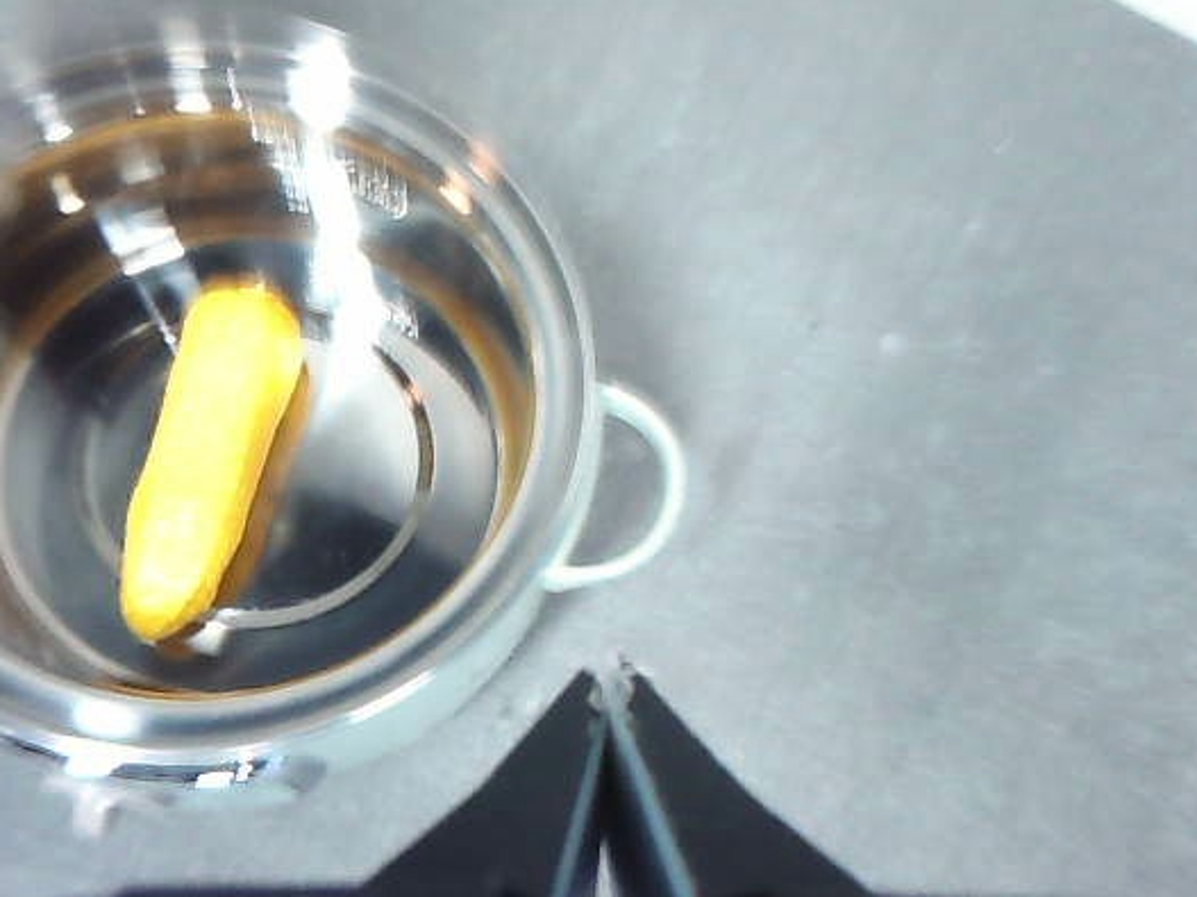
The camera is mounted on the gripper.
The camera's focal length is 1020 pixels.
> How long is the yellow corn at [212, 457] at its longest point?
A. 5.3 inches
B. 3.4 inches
A.
